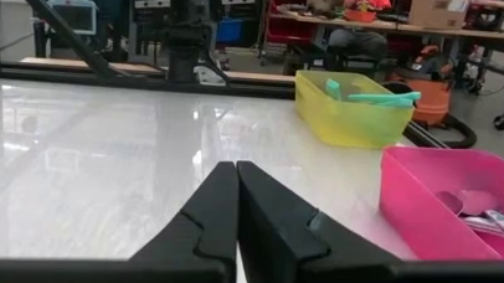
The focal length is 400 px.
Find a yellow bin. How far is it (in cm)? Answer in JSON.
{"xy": [359, 124], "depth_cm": 55.9}
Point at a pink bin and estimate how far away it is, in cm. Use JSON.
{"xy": [469, 168], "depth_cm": 43.2}
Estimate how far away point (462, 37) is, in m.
3.098
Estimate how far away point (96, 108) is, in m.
0.645
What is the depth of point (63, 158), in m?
0.481
